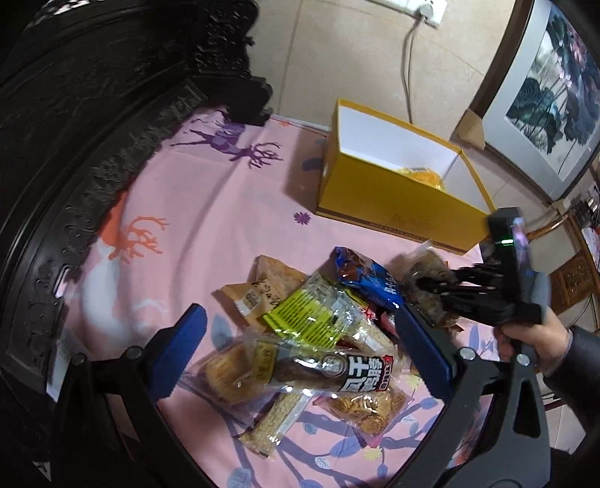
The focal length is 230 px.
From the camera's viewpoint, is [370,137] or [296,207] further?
[370,137]

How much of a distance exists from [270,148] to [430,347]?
0.46m

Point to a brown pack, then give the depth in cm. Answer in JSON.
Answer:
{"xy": [262, 289], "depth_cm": 24.0}

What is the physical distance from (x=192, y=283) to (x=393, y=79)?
1.926 ft

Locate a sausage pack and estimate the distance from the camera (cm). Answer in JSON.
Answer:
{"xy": [333, 369], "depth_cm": 18.3}

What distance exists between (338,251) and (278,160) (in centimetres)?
23.2

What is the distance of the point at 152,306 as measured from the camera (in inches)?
8.76

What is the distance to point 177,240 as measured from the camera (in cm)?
29.3

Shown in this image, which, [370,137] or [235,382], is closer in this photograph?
[235,382]

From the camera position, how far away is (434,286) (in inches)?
9.88

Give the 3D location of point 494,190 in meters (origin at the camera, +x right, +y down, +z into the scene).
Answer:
(0.707, -0.177, 0.600)

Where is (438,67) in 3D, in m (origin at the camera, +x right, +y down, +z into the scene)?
(0.331, -0.410, 0.359)

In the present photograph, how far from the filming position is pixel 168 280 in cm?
25.8

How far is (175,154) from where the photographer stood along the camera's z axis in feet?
1.27

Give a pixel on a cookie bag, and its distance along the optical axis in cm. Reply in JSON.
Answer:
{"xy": [371, 409], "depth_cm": 19.4}

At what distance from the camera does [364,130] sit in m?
0.45

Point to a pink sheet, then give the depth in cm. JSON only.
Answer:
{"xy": [210, 210], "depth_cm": 32.9}

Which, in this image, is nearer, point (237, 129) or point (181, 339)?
point (181, 339)

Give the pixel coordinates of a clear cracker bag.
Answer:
(224, 375)

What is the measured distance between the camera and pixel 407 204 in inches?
12.34

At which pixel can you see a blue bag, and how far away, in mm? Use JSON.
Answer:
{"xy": [365, 276], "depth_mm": 261}

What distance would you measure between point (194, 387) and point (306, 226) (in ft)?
0.89

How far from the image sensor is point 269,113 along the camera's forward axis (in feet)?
1.59
